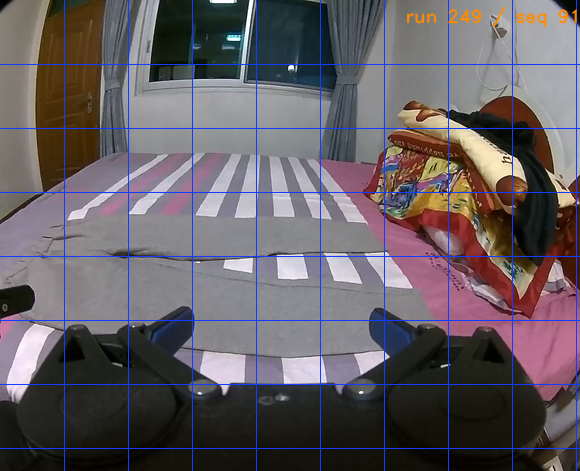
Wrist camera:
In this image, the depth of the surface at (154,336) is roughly 3.5 inches.
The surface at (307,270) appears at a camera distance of 19.9 inches.
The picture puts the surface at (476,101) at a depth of 37.6 inches.
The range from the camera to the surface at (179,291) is 16.1 inches.
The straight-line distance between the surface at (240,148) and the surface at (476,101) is 66.3 inches.
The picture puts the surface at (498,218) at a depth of 20.0 inches.
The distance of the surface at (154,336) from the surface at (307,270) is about 16.8 inches.
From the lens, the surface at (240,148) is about 79.1 inches away.
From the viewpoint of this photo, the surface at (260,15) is 60.7 inches away.
